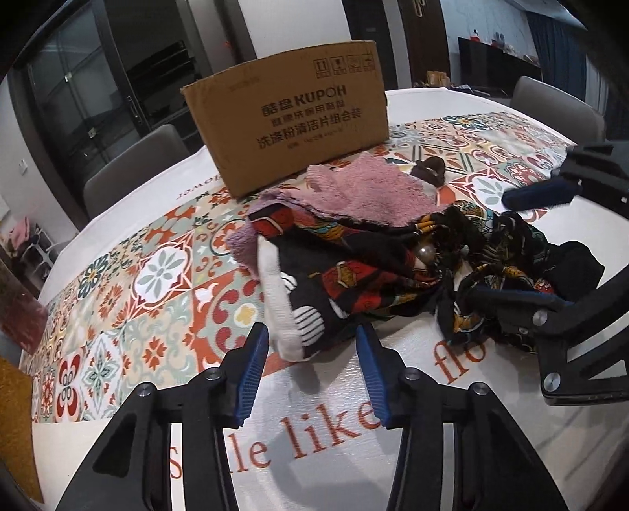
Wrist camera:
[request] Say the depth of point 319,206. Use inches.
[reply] 5.9 in
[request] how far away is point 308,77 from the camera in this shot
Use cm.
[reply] 20.0 cm
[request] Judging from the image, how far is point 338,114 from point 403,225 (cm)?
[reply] 18.3 cm
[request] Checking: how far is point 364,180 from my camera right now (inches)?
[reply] 7.2 in
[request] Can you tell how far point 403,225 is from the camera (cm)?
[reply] 15.0 cm
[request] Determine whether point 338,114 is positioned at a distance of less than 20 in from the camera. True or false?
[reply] True
